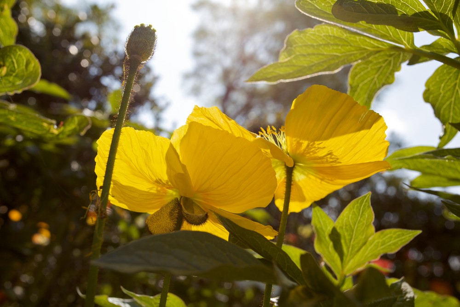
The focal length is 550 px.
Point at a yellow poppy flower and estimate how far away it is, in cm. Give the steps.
Position in the image: (315, 143)
Edges: (187, 121), (387, 150)
Apparent span = √((387 - 187)² + (150 - 121)²) = 202 px
Real span ≈ 8.6 cm
Depth = focal length × real span / apparent span = 550 × 8.6 / 202 = 23.4 cm
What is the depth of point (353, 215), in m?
0.246
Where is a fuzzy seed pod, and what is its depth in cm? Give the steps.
Position in the image: (141, 43)
Edges: (135, 58), (149, 24)
Apparent span = √((149 - 135)² + (58 - 24)²) = 37 px
Real span ≈ 1.2 cm
Depth = focal length × real span / apparent span = 550 × 1.2 / 37 = 17.8 cm
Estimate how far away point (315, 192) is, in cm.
26.3
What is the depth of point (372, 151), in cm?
23.2
